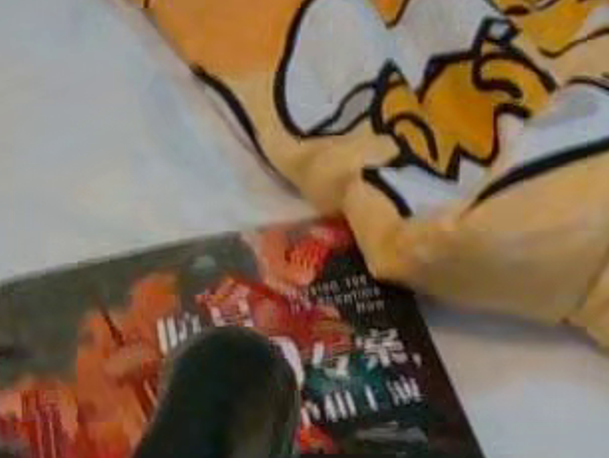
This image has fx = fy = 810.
the point at (275, 335) camera depth ... 26.8 centimeters
the point at (313, 325) / the point at (530, 325) distance ... 7.4 centimeters
distant one of the point at (186, 52), the point at (530, 325) ... The point at (186, 52)
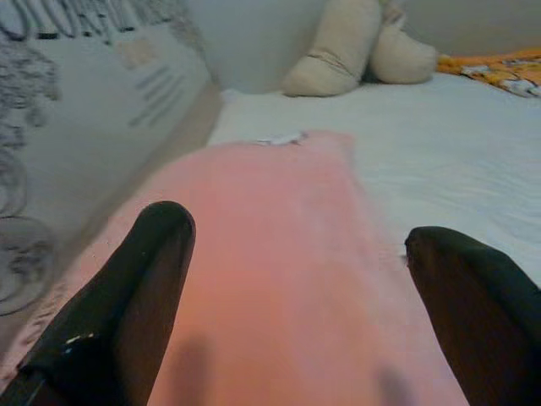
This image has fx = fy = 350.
the point at (31, 206) camera depth ... 29.3 centimeters
the point at (31, 206) / the point at (141, 148) distance ... 22.2 centimeters
distant one of the point at (113, 65), the point at (279, 146) ... The point at (113, 65)
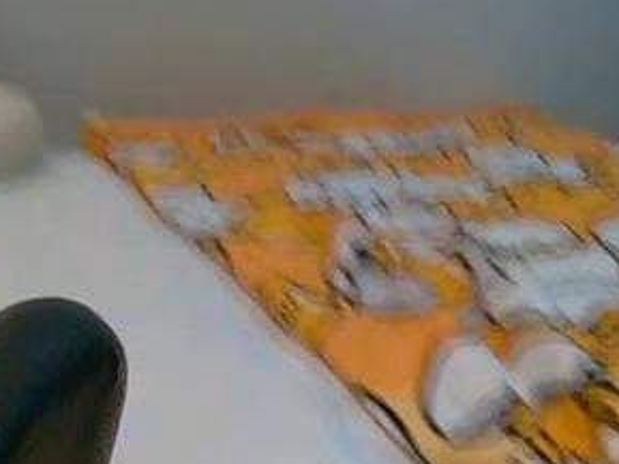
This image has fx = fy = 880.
the point at (322, 437) camera depth ... 51.2 centimeters
the point at (345, 287) / the point at (322, 437) distance ... 20.8 centimeters
distant one of the point at (403, 315), the point at (348, 210) ... The point at (348, 210)
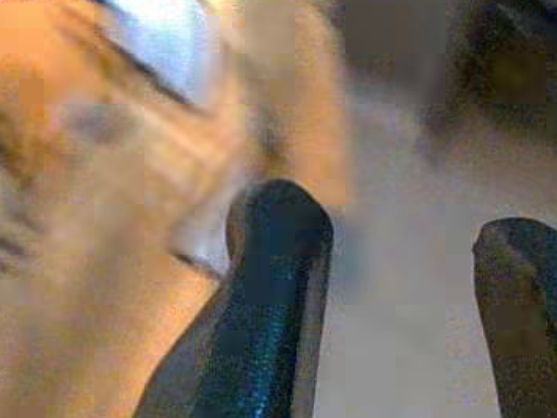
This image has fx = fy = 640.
the point at (504, 252) camera depth ... 8.9 centimeters
the point at (43, 387) / the point at (218, 107) distance ... 23.7 centimeters
distant one of the point at (66, 140), the point at (43, 387) ... The point at (43, 387)
